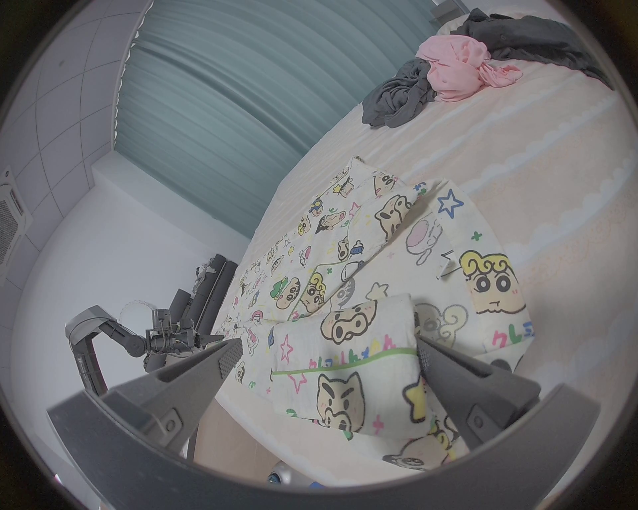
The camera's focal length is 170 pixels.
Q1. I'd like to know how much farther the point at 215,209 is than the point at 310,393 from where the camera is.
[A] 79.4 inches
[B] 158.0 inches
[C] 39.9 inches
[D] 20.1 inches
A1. A

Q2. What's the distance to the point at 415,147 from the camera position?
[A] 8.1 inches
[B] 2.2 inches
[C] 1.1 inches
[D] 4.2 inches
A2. A

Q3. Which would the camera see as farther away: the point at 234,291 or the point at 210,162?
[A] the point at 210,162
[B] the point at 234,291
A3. A

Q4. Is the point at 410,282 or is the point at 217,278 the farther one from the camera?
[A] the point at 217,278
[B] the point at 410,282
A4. A

